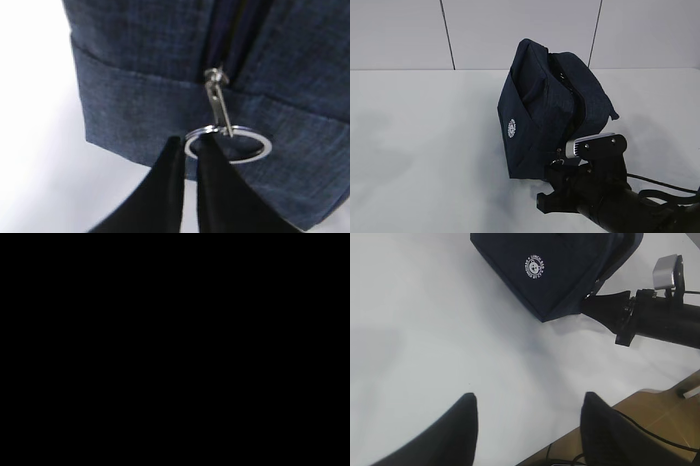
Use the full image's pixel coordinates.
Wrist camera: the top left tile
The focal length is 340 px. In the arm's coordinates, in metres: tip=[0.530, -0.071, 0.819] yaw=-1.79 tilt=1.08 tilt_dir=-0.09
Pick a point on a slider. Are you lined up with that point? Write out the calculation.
Slider: at (213, 77)
Spot straight below the gripper: (216, 210)
Error right in the image ≈ 0.017 m
Error up in the image ≈ 0.004 m
Image right, in the arm's axes = (cos(yaw), sin(yaw)) = (cos(-1.79), sin(-1.79)) = (-0.217, -0.976)
Image up, in the arm's axes = (-sin(yaw), cos(yaw)) = (0.976, -0.217)
Move = error right × image right + error up × image up = 0.017 × (-0.217, -0.976) + 0.004 × (0.976, -0.217) = (0.000, -0.017) m
Goal = tip + move = (0.530, -0.071) + (0.000, -0.017) = (0.530, -0.088) m
Distance to move = √(0.000² + (-0.017)²) = 0.017 m
Lined up (within 0.02 m)? 0.017 < 0.02, so yes
